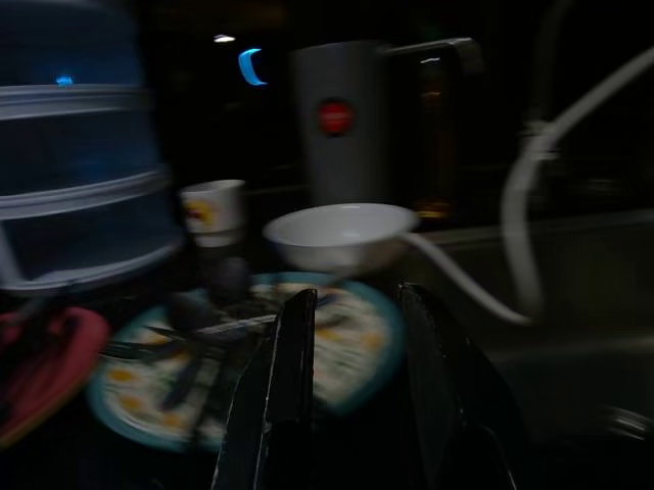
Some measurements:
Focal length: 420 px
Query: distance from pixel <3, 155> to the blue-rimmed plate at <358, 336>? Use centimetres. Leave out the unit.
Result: 43.7
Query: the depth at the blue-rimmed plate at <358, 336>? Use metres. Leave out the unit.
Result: 0.295
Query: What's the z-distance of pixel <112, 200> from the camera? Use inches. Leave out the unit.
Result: 18.4
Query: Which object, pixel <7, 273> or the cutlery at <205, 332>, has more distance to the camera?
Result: pixel <7, 273>
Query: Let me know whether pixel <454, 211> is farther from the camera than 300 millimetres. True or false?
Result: True
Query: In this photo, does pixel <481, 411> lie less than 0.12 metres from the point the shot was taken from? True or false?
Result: True
